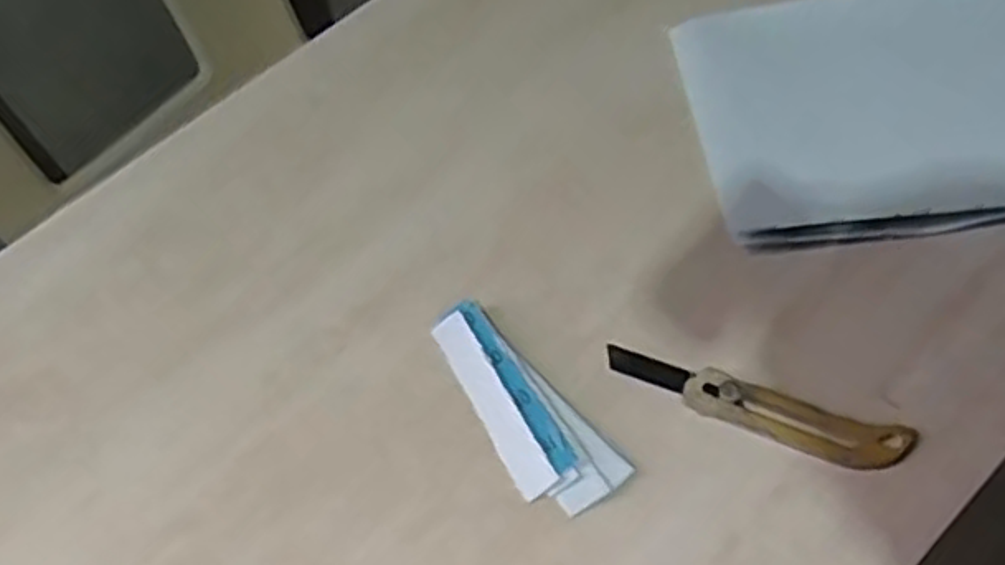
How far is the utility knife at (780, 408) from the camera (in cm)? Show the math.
Edges: (608, 365), (908, 455)
Physical span across the view ~ 19.0 cm
Apparent span = sqrt((908 - 608)**2 + (455 - 365)**2) = 313 px
Focal length ~ 950 px
Distance from the camera = focal length * physical span / apparent span = 950 * 19.0 / 313 = 57.7 cm
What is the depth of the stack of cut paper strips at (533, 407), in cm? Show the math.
Edges: (435, 324), (603, 501)
Physical span across the view ~ 14.9 cm
Apparent span = sqrt((603 - 435)**2 + (501 - 324)**2) = 244 px
Distance from the camera = focal length * physical span / apparent span = 950 * 14.9 / 244 = 58.0 cm
